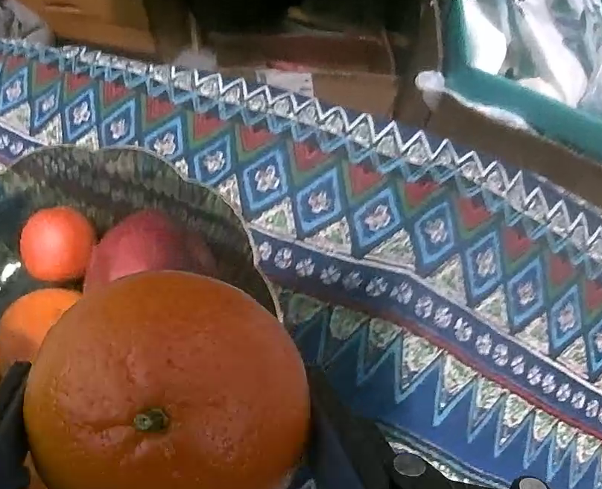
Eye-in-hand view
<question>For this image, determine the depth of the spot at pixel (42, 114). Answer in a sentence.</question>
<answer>The camera sees the spot at pixel (42, 114) at a depth of 292 mm.</answer>
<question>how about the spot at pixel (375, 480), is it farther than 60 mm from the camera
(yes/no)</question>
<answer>yes</answer>
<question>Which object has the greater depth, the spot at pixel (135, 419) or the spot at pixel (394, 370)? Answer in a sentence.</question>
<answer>Of the spot at pixel (135, 419) and the spot at pixel (394, 370), the one sitting further away is the spot at pixel (394, 370).</answer>
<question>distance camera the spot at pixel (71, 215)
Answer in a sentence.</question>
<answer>The camera is separated from the spot at pixel (71, 215) by 232 mm.</answer>
